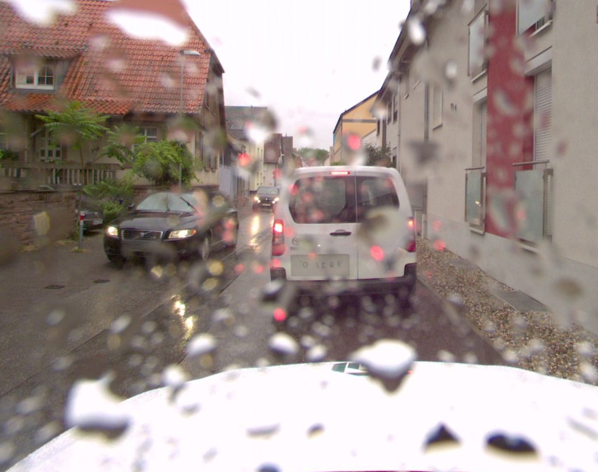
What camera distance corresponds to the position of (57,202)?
12428 mm

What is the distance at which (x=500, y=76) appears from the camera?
23.5ft

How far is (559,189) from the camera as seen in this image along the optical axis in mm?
5289

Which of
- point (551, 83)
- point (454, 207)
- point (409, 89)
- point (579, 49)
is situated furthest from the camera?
point (409, 89)

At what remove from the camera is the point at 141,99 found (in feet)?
65.0

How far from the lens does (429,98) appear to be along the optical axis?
13166 millimetres

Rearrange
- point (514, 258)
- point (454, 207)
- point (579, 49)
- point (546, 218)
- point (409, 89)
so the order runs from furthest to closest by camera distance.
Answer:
point (409, 89) → point (454, 207) → point (514, 258) → point (546, 218) → point (579, 49)

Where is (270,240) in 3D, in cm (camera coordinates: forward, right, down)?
(562, -27, 3)

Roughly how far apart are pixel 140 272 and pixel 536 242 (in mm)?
6708

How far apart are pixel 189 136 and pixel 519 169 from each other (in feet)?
46.2

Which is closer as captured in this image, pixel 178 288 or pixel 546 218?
pixel 546 218

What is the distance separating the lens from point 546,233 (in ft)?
19.4

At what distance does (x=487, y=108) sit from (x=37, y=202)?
395 inches

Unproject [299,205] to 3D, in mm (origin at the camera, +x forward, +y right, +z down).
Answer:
(5646, 45, -363)

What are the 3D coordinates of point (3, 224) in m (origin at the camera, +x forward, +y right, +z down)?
(10.88, -5.93, -0.32)

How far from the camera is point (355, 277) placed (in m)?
5.64

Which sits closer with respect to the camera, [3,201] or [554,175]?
[554,175]

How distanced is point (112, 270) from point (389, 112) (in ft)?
60.0

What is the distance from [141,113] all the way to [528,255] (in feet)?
54.2

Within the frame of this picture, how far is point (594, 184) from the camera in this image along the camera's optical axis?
4526 mm

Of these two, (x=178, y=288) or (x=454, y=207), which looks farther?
(x=454, y=207)

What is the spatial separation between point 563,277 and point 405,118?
1349 cm

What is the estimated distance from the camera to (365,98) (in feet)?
173
